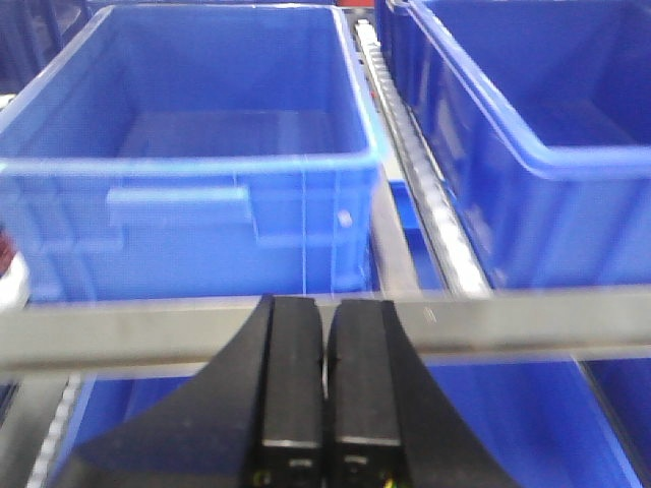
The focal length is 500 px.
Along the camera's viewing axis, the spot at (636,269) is 47.7cm out.
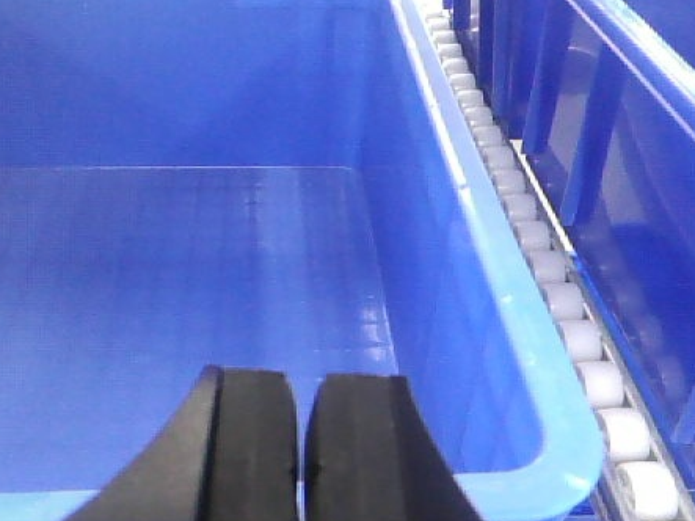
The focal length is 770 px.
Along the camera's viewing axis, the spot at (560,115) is 56.4cm out.
